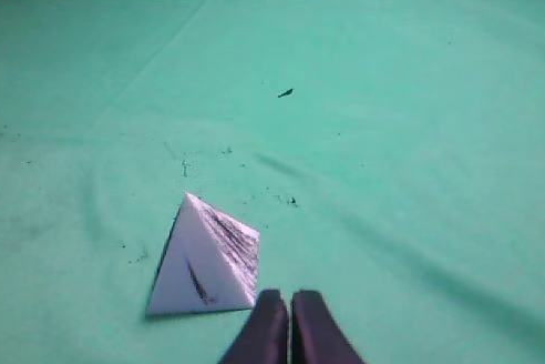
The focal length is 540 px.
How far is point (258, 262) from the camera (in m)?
0.312
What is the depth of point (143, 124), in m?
0.452
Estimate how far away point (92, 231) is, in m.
0.353
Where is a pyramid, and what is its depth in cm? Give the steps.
Location: (206, 259)
Endpoints: (163, 253), (257, 282)
Size in the image = sqrt((257 - 163)^2 + (282 - 253)^2) = 98 px
Physical size ≈ 5.4 cm
Depth = focal length * physical size / size in the image = 540 * 5.4 / 98 = 29.8 cm
